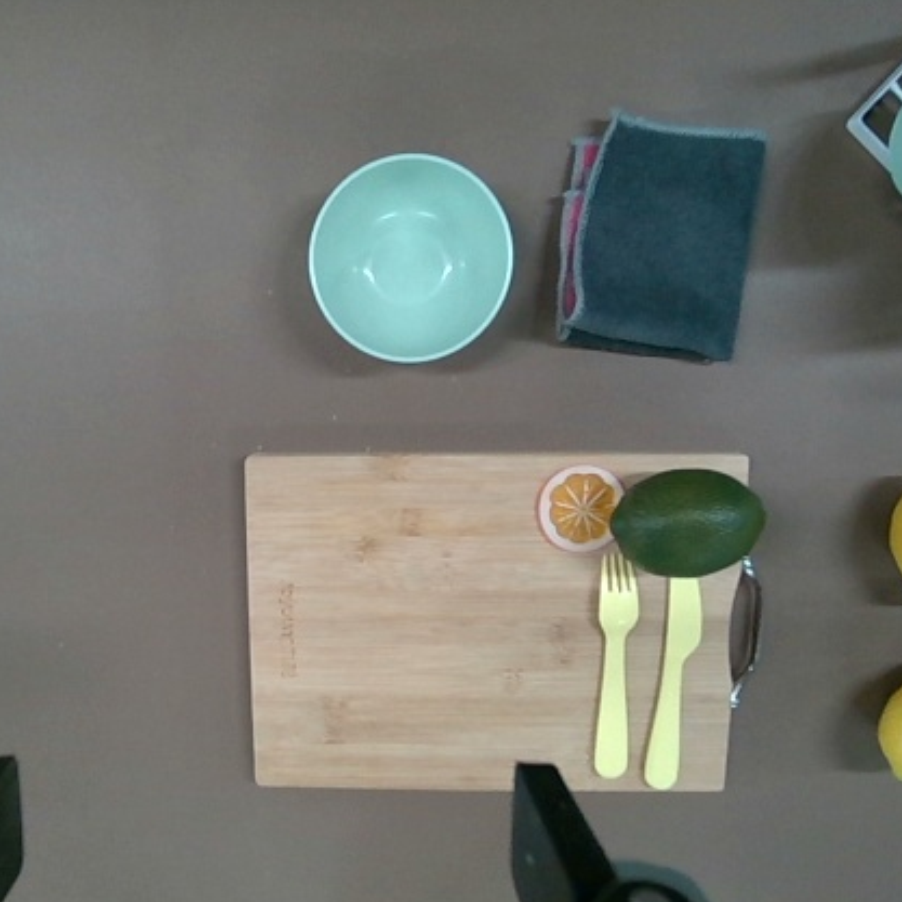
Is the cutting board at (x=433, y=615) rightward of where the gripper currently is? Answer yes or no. Yes.
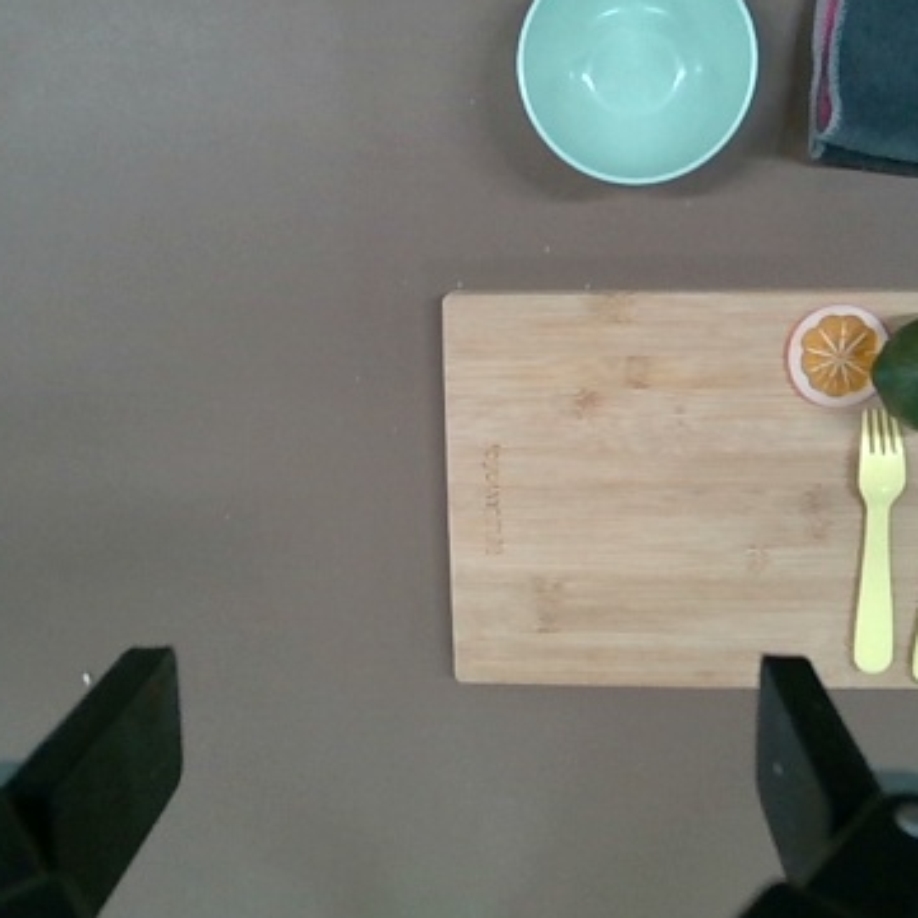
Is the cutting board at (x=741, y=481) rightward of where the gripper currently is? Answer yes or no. Yes.
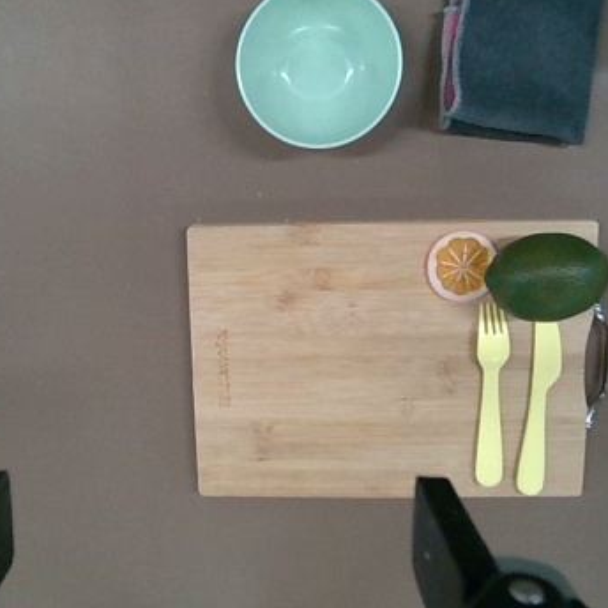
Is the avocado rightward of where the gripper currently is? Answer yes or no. Yes.
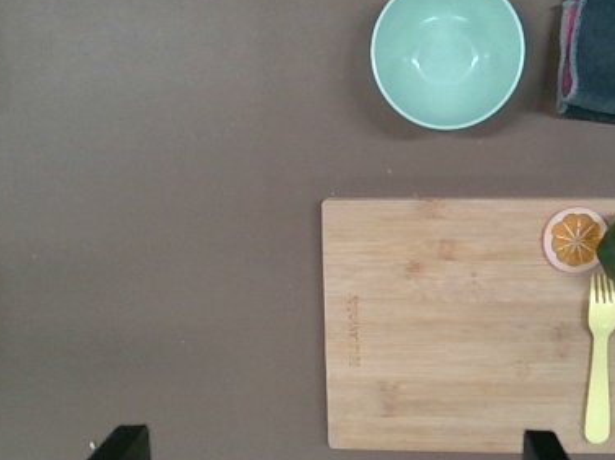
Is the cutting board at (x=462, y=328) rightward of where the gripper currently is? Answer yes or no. Yes.
